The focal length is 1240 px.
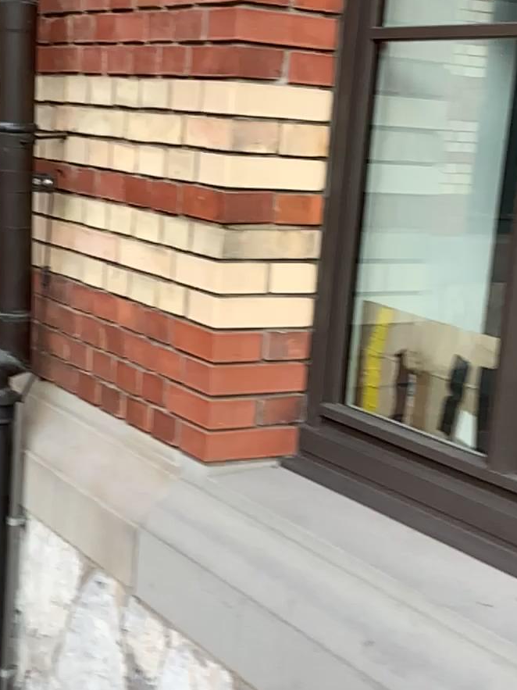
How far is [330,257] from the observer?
2581 millimetres

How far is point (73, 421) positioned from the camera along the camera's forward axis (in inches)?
118

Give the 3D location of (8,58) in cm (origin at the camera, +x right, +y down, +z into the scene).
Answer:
(-59, -68, 294)

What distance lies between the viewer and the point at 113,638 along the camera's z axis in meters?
2.70

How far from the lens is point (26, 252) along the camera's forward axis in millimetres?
3104

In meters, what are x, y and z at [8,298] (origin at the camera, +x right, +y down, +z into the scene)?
(-0.61, -0.11, 3.02)

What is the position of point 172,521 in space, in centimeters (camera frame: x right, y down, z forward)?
(-17, 36, 253)

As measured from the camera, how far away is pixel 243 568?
230 cm

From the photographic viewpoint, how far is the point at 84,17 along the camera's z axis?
2894 mm

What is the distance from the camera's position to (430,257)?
2.86 m

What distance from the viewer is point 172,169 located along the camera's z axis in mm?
2627

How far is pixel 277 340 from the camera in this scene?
8.44 ft
